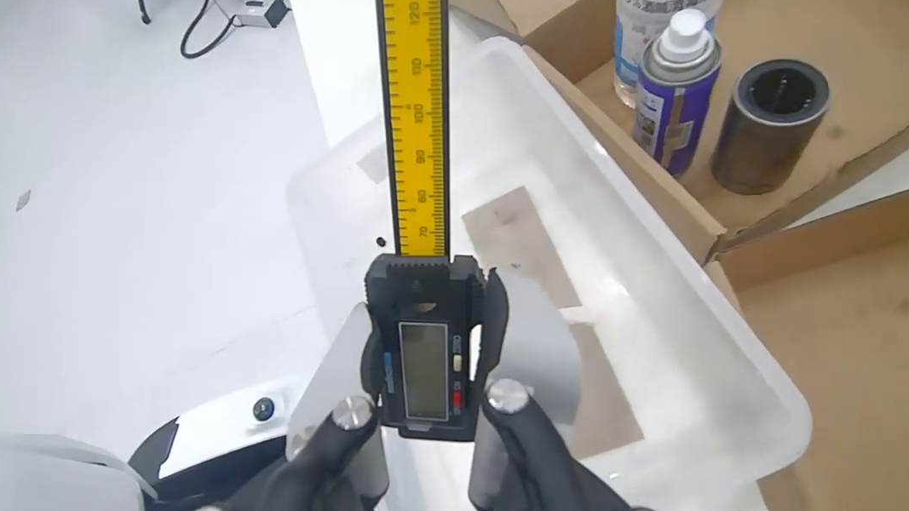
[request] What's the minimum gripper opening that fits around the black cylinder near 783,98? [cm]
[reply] Roughly 4.8 centimeters.
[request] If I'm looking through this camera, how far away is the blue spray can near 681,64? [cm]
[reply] Roughly 21.4 centimeters.
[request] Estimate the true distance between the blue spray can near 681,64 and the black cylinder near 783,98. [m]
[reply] Roughly 0.082 meters.
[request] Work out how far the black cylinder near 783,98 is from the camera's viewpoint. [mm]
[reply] Roughly 236 millimeters.
